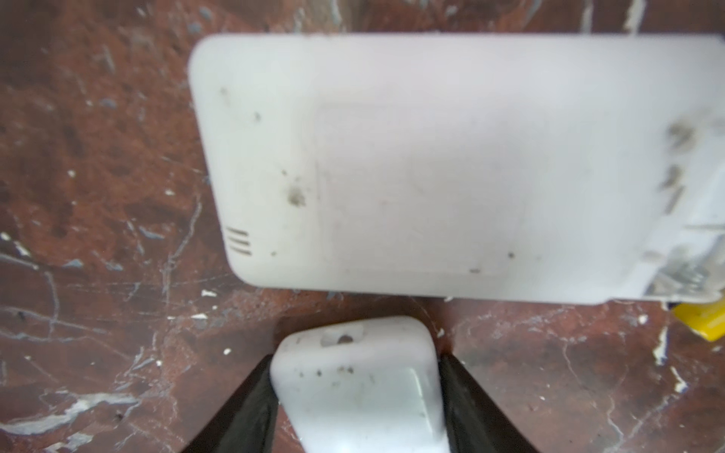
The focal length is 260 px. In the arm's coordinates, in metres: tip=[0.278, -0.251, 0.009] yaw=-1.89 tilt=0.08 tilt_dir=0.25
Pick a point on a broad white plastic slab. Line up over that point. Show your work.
Broad white plastic slab: pixel (356, 381)
Where the gripper would land: (359, 372)
Error right in the picture ≈ -0.002 m
Error up in the picture ≈ 0.011 m (as if seen from straight overhead; perspective puts the point's pixel below the landing spot)
Picture right, in the arm's axes = (cos(yaw), sin(yaw)) = (cos(-1.89), sin(-1.89)) = (-0.314, -0.949)
Picture up, in the arm's axes = (-sin(yaw), cos(yaw)) = (0.949, -0.314)
Move = error right * picture right + error up * picture up = -0.002 * (-0.314, -0.949) + 0.011 * (0.949, -0.314) = (0.011, -0.002) m
Goal = tip + move = (0.278, -0.251) + (0.011, -0.002) = (0.289, -0.253) m
Length of the move = sqrt(0.011^2 + (-0.002)^2) = 0.011 m
Lined up already (within 0.02 m)? 0.011 < 0.02, so yes
